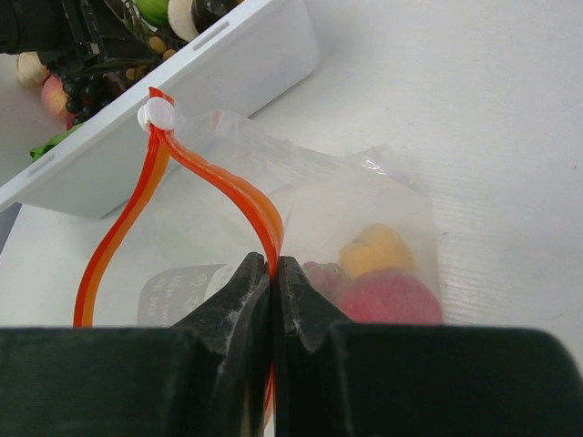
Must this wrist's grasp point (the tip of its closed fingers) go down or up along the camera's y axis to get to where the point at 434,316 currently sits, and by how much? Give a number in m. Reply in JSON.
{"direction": "down", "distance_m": 0.064}

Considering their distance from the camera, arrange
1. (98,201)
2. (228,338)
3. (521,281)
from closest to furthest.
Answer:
1. (228,338)
2. (521,281)
3. (98,201)

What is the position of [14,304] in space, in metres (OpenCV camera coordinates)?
(-0.398, 0.123, 0.544)

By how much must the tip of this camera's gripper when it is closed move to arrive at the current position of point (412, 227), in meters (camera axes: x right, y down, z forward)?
(0.119, -0.010, 0.218)

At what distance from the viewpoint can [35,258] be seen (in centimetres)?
55.4

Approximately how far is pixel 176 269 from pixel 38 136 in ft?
0.943

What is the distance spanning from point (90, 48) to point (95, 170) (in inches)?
5.10

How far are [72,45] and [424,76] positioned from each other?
0.342 metres

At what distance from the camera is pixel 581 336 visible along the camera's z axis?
0.298 meters

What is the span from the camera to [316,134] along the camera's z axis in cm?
43.8

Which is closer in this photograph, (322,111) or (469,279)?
(469,279)

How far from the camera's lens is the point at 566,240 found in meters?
0.320

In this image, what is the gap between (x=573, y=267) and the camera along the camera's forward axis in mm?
313

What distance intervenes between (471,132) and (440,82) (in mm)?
66

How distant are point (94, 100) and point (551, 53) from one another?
1.684 ft

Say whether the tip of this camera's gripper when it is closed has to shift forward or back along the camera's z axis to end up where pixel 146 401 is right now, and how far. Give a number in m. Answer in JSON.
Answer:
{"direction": "back", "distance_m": 0.117}

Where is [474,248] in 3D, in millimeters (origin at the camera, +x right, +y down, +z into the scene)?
(157, 26, 344)

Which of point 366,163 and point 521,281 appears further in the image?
point 366,163

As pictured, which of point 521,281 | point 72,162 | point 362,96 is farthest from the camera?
point 362,96

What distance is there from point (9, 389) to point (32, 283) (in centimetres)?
62.3

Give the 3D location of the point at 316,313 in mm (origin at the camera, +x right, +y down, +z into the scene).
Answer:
(6, 22, 91)

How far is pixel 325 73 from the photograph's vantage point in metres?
0.457

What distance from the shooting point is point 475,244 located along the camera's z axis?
344mm

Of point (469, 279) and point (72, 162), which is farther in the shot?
point (72, 162)

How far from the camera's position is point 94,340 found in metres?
0.034

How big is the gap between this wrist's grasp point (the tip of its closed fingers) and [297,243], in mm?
255

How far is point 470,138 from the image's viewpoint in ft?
1.223
